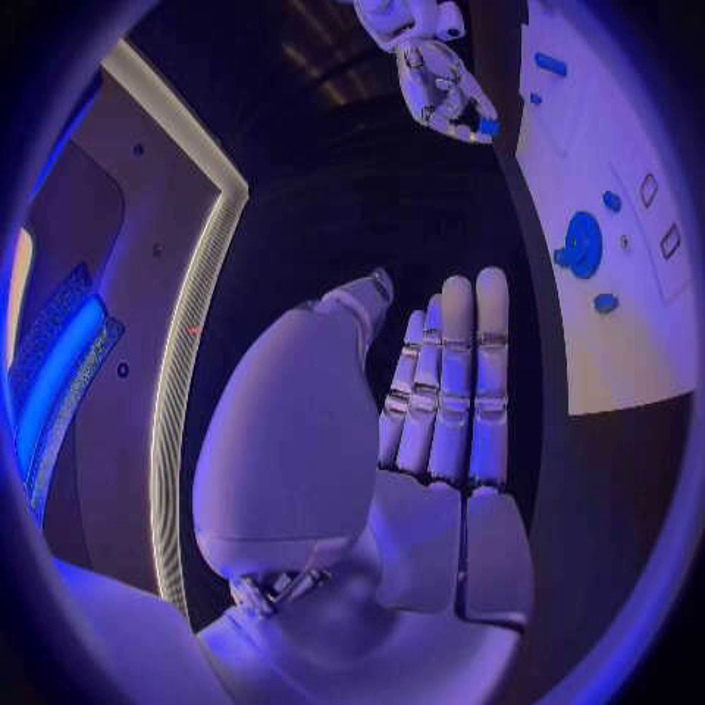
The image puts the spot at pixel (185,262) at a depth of 103.2 centimetres.
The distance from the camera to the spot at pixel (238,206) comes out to 133.1 centimetres.
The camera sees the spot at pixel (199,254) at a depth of 111.0 centimetres.
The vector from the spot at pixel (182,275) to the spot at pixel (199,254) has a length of 17.3 centimetres.
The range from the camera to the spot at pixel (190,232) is 103.0 centimetres.
